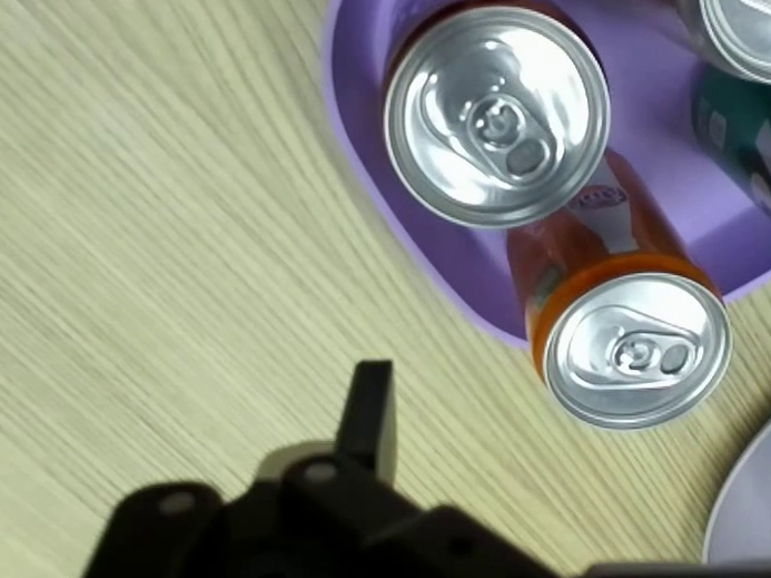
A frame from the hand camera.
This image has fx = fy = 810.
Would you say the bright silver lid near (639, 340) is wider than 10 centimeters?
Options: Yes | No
No
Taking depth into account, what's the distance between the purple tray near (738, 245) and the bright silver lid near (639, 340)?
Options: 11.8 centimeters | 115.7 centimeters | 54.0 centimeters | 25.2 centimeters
11.8 centimeters
